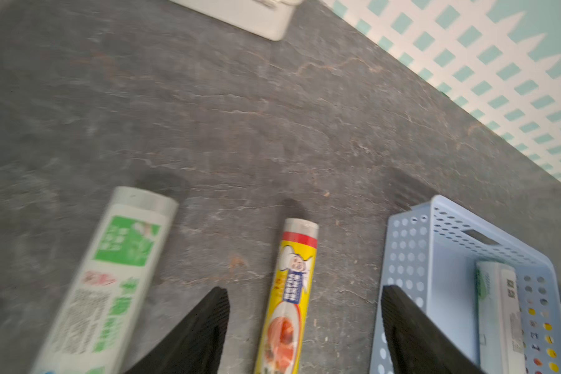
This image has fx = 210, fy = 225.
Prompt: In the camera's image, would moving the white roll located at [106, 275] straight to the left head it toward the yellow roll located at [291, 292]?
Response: No.

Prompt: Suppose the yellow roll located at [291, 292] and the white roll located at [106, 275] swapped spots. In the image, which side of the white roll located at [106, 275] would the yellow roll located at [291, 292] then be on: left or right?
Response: Left.

